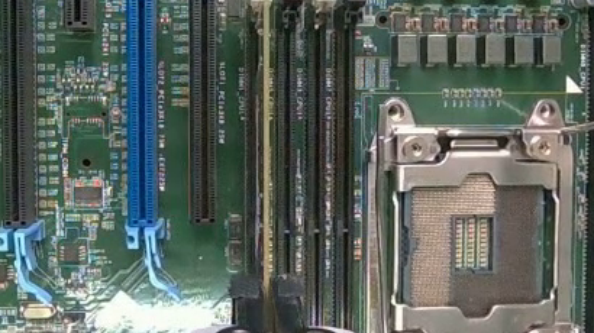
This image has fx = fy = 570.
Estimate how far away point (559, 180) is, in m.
0.203
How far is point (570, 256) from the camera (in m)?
0.206
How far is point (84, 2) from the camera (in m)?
0.186
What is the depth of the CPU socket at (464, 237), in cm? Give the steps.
True size ≈ 7.2 cm
Opposite edges: (376, 237), (571, 239)
Size in the image = √((571 - 376)² + (239 - 237)²) = 195 px
Depth = focal length · true size / size in the image = 570 · 7.2 / 195 = 21.0 cm
